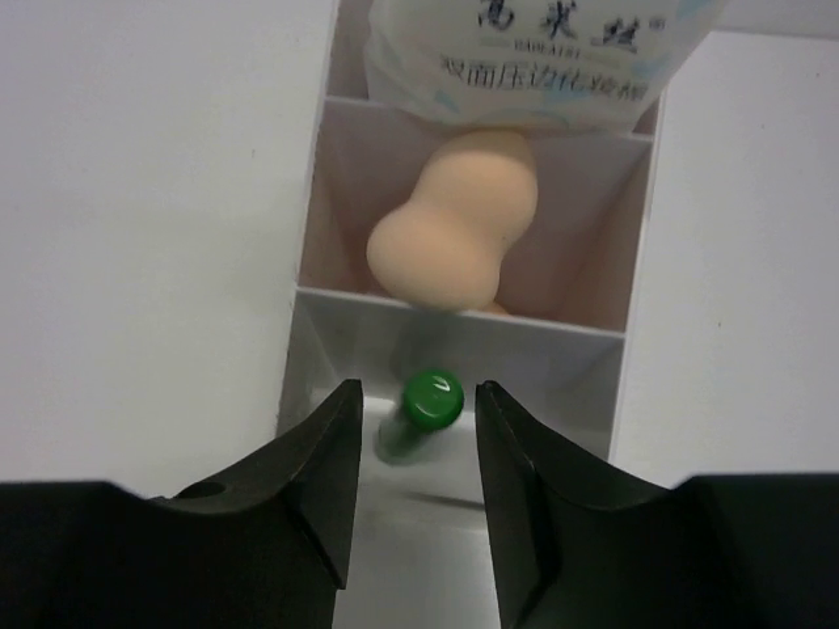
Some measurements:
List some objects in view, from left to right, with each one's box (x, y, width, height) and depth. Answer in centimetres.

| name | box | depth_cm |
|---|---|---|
| white plastic package | [366, 0, 360, 131] | 11.5 |
| beige makeup sponge | [367, 131, 170, 180] | 13.6 |
| green capped bottle | [375, 370, 89, 94] | 14.6 |

